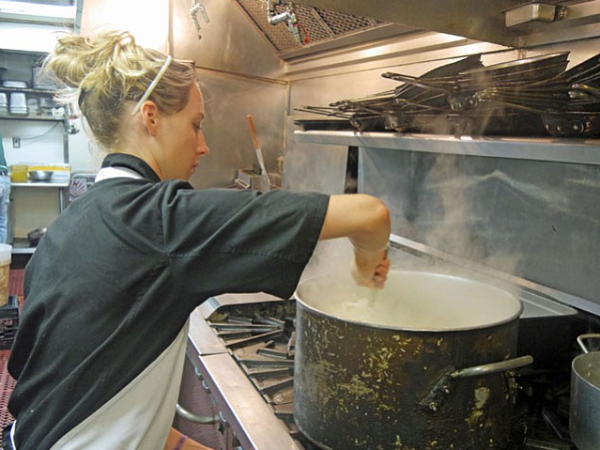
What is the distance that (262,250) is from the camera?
2.40 ft

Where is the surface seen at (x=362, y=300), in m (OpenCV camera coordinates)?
(0.15, 0.18, 1.24)

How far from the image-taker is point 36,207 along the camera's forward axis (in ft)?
20.7

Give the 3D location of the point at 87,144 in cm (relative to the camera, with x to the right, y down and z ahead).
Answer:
(-48, -18, 117)

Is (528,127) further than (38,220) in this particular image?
No

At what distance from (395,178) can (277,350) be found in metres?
0.88

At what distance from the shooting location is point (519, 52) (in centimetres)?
143

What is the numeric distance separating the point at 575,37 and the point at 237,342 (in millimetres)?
1233

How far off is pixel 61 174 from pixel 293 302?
5020 millimetres

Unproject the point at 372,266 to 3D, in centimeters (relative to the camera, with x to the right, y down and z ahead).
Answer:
(13, 7, 89)

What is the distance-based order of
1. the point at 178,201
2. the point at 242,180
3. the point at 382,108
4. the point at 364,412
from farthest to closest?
the point at 242,180 > the point at 382,108 > the point at 364,412 > the point at 178,201

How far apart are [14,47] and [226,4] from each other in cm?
429

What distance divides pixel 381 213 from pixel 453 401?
0.35m

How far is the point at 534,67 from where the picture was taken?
93 cm

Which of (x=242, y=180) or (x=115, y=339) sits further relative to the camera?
(x=242, y=180)

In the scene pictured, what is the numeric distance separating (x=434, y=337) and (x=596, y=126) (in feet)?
1.55

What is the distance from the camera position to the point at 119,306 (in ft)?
2.67

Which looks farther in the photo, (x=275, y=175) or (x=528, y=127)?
(x=275, y=175)

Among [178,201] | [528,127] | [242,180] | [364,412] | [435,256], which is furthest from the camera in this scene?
[242,180]

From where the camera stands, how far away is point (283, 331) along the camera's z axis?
5.49 feet

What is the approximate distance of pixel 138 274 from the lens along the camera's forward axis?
2.55ft

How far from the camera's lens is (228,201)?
0.74 metres

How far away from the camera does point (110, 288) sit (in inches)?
31.6
